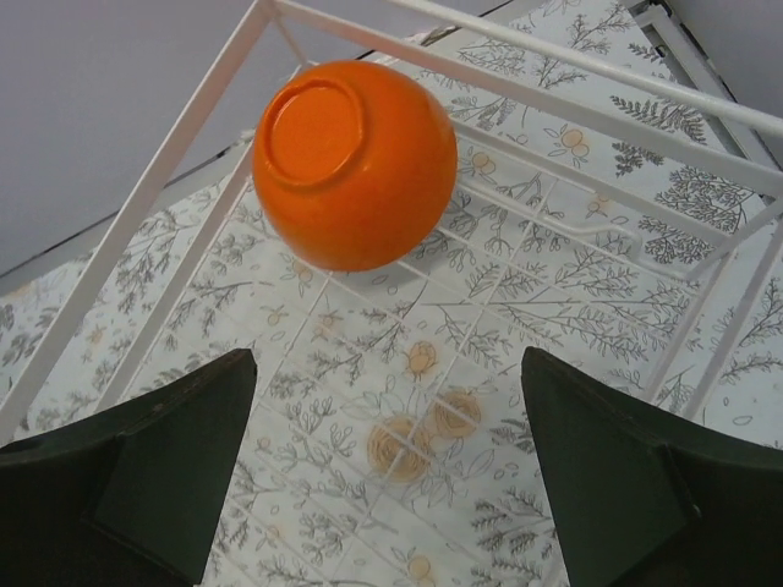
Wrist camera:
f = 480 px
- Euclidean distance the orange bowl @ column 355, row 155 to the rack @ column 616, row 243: 16 cm
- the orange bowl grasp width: 10 cm
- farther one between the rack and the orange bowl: the rack
